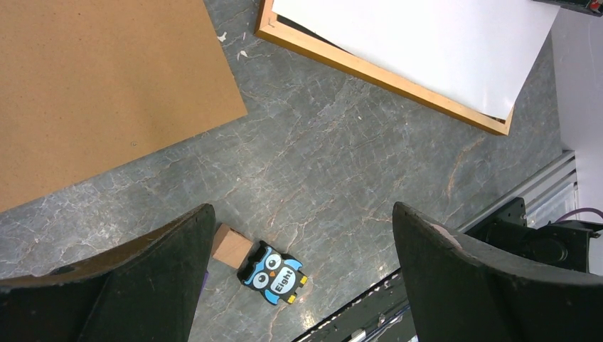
The camera's distance to the spot at (259,51) is greater than its distance to the spot at (27,177) by 78 mm.
Of the two, the spot at (150,256) and the spot at (29,235), the farther is the spot at (29,235).
The depth at the spot at (198,159) is 303 mm.
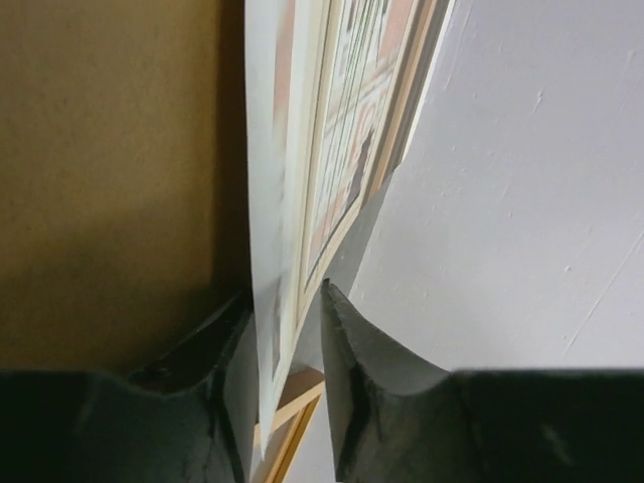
The camera's distance to the spot at (435,225) is greater than its distance to the spot at (229,281) by 340 mm.
Of the two, the spot at (87,184) and the spot at (512,237), the farther is the spot at (512,237).
The depth at the spot at (421,346) is 525 mm.
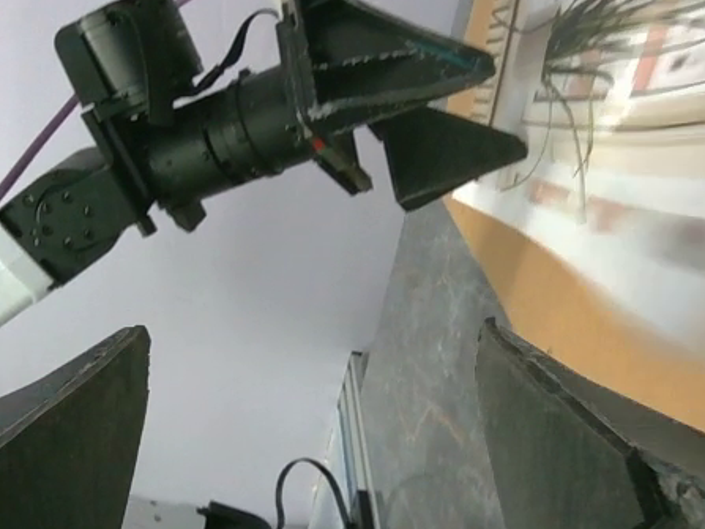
The camera's distance to the spot at (103,236) is greater than its distance to the spot at (331,138) by 61 mm.
Of the two, the spot at (373,523) and the spot at (257,41), the farther is the spot at (257,41).
The depth at the spot at (634,68) is 274 mm.
